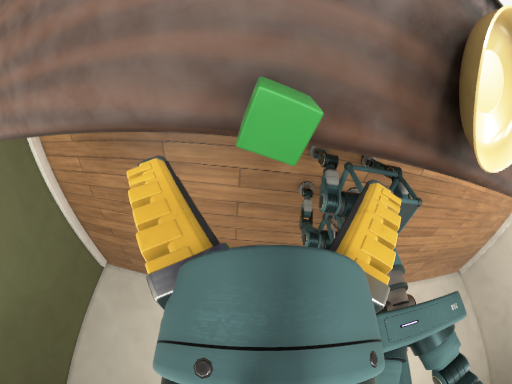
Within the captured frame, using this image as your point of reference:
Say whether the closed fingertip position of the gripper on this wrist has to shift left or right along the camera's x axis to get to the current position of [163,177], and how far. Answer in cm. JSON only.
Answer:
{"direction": "left", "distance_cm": 5.0}

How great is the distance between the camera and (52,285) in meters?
1.106

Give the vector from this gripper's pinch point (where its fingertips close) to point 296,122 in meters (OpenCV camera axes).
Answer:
(0.017, -0.039, -0.001)

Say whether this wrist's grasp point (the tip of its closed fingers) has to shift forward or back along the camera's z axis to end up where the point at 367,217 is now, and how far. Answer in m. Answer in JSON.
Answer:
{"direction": "back", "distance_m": 0.036}

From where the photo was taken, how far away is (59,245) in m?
1.286

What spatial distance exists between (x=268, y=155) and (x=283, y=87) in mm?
49

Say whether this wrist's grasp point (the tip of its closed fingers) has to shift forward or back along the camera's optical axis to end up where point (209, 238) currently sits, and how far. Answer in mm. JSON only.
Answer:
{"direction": "back", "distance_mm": 49}

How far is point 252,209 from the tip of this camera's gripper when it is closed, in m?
1.211

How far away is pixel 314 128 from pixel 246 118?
0.138 feet

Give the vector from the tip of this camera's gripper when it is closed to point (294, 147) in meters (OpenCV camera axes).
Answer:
(0.018, -0.026, 0.010)

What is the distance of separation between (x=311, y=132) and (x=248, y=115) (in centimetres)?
4.0

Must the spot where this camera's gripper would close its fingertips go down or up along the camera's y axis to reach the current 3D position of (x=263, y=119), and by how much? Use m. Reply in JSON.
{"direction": "up", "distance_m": 0.041}

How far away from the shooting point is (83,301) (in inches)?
60.00

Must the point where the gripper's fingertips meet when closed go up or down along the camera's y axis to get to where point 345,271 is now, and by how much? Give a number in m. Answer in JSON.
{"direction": "down", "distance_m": 0.022}

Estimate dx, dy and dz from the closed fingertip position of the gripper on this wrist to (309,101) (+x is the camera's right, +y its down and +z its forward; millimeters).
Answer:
(28, -56, 4)

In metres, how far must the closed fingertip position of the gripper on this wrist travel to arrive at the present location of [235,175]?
1.048

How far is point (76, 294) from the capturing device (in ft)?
4.697

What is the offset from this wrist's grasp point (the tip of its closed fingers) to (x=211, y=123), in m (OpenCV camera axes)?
(-0.045, -0.056, 0.047)

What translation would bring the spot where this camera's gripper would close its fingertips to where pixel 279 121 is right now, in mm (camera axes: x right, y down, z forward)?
(7, -40, -1)

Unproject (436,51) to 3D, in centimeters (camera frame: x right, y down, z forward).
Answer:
(15.9, -12.3, 10.0)
